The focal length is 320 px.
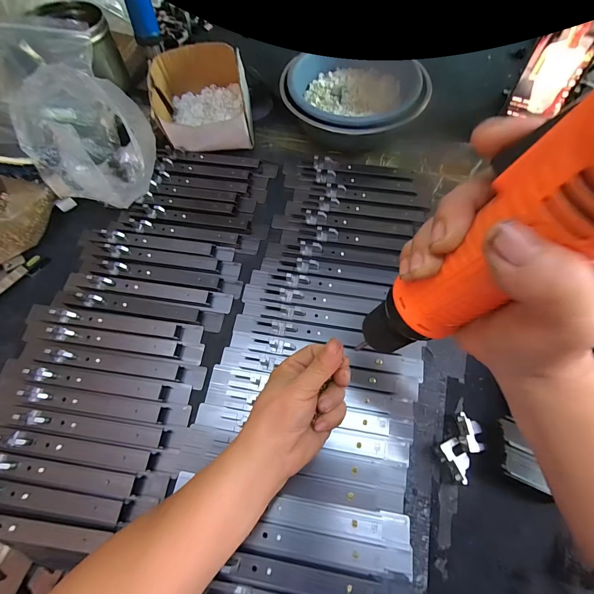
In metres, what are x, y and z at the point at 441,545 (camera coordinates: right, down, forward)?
(0.129, 0.222, 0.286)

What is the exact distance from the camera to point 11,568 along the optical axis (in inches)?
20.99

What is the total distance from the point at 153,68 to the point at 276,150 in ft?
0.71

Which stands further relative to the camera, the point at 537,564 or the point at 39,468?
the point at 39,468

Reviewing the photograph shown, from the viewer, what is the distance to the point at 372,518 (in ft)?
0.93

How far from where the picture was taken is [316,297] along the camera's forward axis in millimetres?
385

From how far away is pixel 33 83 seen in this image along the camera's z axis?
0.38 metres

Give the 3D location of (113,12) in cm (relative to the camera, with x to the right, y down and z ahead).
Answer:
(-33.7, -52.0, 58.7)

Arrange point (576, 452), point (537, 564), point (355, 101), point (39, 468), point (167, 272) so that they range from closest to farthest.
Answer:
point (576, 452) → point (537, 564) → point (39, 468) → point (167, 272) → point (355, 101)

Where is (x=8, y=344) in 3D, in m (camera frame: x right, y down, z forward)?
(-0.350, 0.058, 0.389)

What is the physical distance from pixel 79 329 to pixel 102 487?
0.562ft

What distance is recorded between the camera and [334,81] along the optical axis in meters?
0.55

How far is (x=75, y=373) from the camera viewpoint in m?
0.35

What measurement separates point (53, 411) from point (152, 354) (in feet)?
0.35

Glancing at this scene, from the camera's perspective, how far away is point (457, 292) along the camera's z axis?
0.14 meters

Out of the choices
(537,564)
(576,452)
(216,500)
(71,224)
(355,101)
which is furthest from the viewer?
(355,101)

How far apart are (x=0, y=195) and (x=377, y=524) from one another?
2.016 ft

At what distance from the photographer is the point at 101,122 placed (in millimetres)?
467

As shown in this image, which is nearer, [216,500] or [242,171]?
[216,500]

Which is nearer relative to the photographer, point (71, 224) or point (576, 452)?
point (576, 452)

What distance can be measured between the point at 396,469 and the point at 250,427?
158 mm

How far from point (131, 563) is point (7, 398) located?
0.26 meters

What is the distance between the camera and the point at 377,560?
0.27 metres
